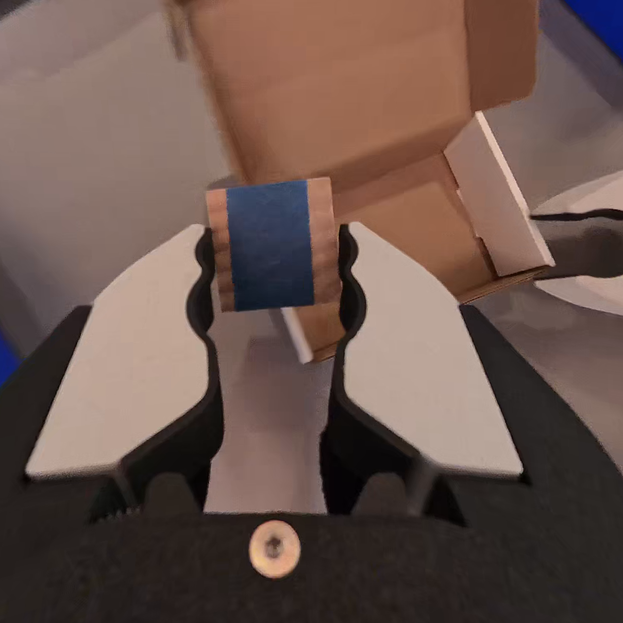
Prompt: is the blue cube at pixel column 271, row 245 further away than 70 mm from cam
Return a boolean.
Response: true

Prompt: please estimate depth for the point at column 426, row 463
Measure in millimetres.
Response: ~67 mm

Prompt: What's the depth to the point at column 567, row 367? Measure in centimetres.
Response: ~30.1 cm

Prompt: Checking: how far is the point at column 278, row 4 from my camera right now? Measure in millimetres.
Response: ~184 mm

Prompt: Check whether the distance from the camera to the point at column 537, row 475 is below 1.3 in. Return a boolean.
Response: false

